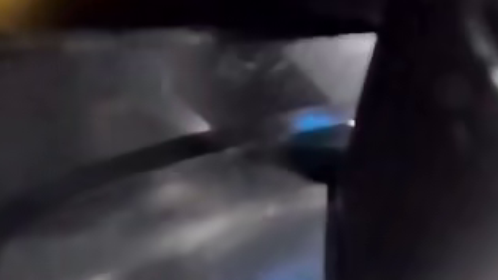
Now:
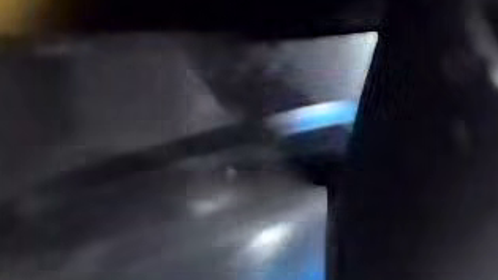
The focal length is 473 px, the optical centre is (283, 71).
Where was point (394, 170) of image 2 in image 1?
on the gripper
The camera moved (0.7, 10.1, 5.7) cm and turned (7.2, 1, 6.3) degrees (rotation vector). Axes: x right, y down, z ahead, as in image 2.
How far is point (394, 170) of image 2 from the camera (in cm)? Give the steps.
Same point in image 1: it moves with the camera, so can't triangulate
Estimated depth ≈ 6.3 cm
